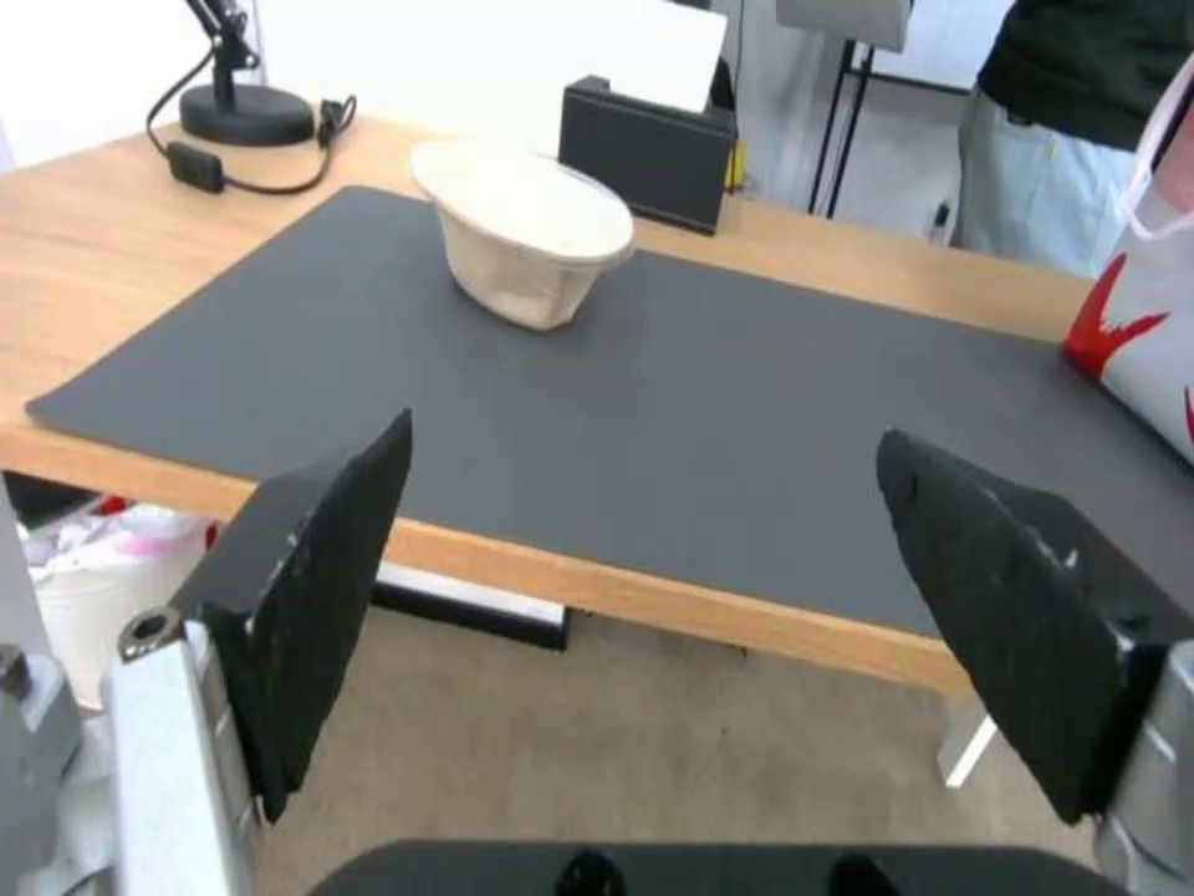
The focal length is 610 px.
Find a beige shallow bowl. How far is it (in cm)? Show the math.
Location: (536, 253)
Opposite edges: (418, 183), (598, 273)
Span in pixels = √((598 − 418)² + (273 − 183)²) = 201 px
Actual span ≈ 14.7 cm
Distance from the camera = focal length × actual span / span in pixels = 610 × 14.7 / 201 = 44.6 cm
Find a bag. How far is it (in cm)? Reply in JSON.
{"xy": [1129, 337], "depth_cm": 50.8}
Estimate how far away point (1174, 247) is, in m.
0.463
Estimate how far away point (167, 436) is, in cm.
33.1
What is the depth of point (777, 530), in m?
0.356
